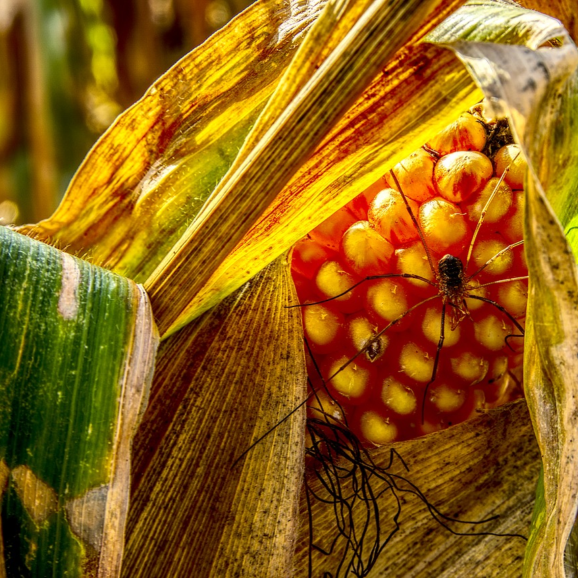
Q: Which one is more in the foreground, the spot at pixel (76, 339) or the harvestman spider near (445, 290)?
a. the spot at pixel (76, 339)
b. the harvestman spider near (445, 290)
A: a
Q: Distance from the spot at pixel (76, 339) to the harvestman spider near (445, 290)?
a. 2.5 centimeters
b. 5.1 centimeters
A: b
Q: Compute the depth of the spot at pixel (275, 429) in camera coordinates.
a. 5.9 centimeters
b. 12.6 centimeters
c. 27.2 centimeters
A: b
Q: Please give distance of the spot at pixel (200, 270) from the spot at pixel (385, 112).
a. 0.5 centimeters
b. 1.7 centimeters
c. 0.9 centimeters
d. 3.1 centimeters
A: d
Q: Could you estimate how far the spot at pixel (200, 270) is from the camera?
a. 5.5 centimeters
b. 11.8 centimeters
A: b
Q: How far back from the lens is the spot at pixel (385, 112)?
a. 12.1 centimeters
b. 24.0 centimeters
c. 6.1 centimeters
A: a
